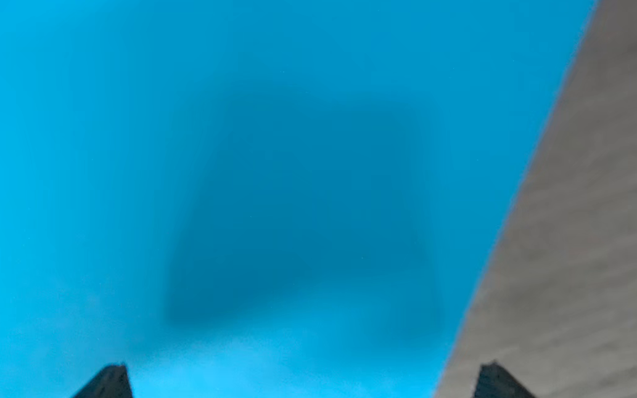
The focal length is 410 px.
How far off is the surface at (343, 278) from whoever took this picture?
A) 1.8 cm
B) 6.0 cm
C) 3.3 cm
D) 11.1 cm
D)
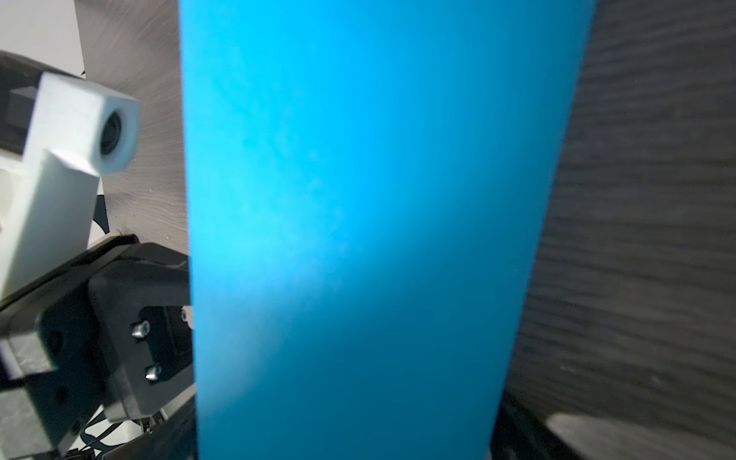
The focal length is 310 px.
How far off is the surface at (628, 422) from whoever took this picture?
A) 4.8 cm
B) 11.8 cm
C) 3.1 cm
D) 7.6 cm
D)
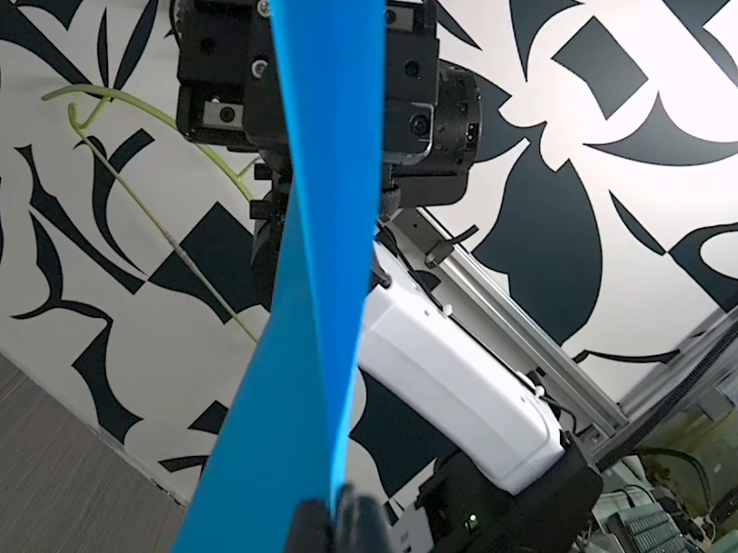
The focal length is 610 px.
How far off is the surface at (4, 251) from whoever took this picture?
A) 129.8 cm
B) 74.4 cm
B)
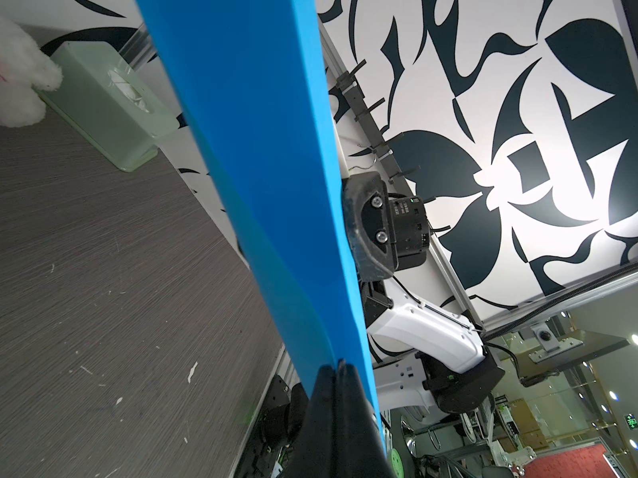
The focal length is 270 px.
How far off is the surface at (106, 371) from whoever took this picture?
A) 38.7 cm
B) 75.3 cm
A)
